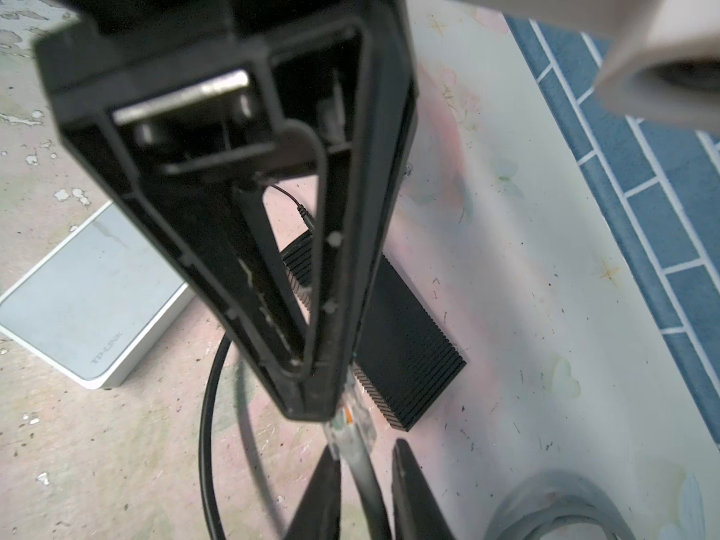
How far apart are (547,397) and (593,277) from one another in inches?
5.59

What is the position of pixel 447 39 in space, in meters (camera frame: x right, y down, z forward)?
(0.107, -0.261, 0.378)

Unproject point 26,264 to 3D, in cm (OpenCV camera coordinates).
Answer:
(-20.9, -0.3, 19.2)

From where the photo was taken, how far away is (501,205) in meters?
0.322

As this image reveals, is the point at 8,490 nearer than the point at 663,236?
Yes

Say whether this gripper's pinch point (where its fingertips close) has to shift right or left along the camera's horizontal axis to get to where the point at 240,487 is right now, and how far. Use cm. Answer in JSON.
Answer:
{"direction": "left", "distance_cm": 7.5}

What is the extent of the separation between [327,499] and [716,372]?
47.5cm

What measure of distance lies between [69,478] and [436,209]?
316 millimetres

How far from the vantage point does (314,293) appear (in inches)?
2.46

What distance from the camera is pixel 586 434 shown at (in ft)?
0.878

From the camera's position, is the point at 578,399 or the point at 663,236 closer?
the point at 578,399

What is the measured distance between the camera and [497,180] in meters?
0.331

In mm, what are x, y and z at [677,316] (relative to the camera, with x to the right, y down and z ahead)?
(367, 50, 345)

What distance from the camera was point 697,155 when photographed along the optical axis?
0.308 m

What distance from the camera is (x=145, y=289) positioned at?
0.186 m

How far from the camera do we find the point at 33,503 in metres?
0.160

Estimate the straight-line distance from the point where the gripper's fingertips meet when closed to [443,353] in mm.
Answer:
145

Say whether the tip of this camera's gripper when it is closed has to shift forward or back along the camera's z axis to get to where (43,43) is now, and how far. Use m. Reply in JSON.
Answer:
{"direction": "back", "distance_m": 0.045}

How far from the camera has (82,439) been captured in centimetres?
17.4

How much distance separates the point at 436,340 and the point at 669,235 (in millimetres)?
322

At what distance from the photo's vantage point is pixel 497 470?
0.235 m

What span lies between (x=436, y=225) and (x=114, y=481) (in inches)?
11.41

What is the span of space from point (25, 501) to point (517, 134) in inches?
19.47

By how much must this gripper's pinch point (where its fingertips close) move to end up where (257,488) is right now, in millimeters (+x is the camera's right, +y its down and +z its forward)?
(-65, 76, 97)

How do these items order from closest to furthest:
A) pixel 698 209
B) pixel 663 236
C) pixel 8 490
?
pixel 8 490, pixel 698 209, pixel 663 236

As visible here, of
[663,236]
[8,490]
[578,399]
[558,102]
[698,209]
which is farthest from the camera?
[558,102]

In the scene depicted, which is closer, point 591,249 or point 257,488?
point 257,488
